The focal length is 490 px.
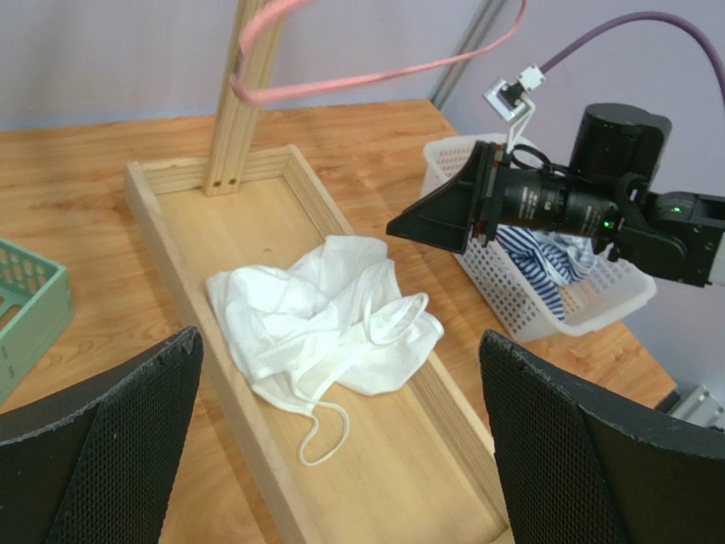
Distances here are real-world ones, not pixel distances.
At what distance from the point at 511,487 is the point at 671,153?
2.680 ft

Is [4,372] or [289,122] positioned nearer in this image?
[4,372]

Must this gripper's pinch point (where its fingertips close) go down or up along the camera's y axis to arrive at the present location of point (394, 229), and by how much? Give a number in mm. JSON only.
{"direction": "up", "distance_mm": 61}

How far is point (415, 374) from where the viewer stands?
1.927 feet

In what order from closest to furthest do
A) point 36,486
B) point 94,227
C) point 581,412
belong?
point 36,486 < point 581,412 < point 94,227

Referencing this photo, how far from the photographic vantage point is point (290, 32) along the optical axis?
728 millimetres

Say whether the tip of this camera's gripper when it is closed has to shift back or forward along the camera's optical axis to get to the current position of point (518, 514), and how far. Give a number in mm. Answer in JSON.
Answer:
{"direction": "back", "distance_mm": 33}

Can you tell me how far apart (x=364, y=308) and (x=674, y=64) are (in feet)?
1.955

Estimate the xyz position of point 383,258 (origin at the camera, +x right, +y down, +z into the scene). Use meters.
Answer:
(0.025, -0.017, 0.614)

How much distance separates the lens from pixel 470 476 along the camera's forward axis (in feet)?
1.804

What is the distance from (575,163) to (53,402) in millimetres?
442

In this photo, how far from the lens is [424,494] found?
520 mm

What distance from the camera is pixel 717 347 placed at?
0.781 meters

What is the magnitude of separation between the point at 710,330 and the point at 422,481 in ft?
1.840

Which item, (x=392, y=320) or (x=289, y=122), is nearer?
(x=392, y=320)

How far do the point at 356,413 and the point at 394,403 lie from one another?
5.1 centimetres

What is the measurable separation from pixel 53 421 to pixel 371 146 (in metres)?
0.826

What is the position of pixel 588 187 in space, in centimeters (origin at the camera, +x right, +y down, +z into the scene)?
(20.1, -7.6, 44.5)

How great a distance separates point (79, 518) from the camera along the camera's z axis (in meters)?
0.078

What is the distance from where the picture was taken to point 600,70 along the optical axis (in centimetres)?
81.6

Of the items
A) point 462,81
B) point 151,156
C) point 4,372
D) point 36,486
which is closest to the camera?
point 36,486

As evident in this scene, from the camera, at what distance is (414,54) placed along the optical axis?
36.38 inches

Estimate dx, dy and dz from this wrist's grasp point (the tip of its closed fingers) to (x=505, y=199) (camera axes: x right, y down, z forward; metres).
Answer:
(0.138, -0.087, 0.308)

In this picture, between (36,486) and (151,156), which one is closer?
(36,486)

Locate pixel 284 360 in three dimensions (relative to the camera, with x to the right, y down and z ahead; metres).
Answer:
(-0.081, 0.090, 0.499)

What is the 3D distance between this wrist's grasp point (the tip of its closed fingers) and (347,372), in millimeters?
421

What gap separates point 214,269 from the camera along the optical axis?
58.3cm
